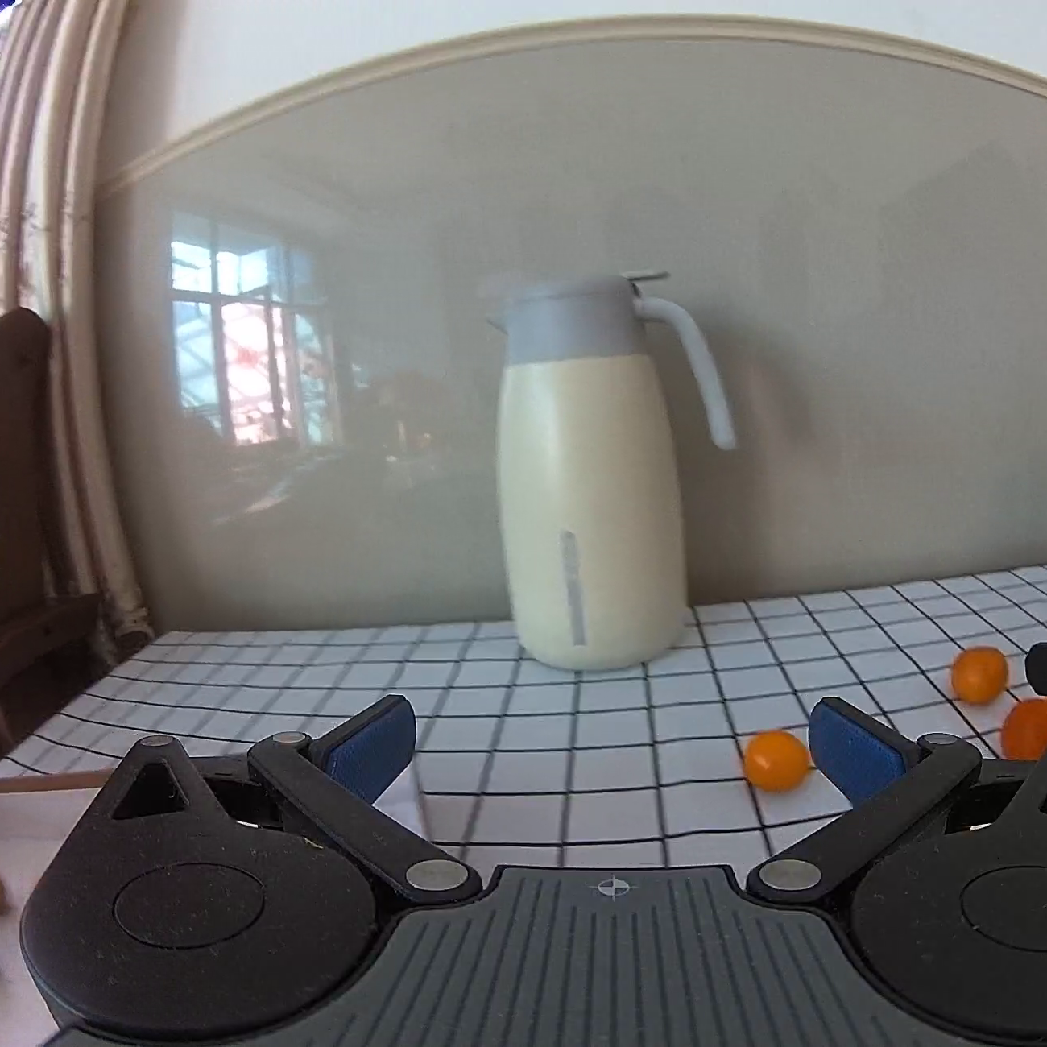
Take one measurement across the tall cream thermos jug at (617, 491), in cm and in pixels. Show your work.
True span ≈ 26.7 cm
Opposite edges: (609, 276), (624, 666)
Apparent span = √((624 - 609)² + (666 - 276)²) = 390 px
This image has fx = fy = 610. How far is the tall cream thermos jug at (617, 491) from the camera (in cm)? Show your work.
Depth = focal length · true span / apparent span = 610 · 26.7 / 390 = 41.8 cm
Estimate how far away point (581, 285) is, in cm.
36.3
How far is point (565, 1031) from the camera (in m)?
0.04
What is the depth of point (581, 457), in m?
0.39
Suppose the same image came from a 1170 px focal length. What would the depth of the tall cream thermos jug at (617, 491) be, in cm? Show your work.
Depth = focal length · true span / apparent span = 1170 · 26.7 / 390 = 80.1 cm
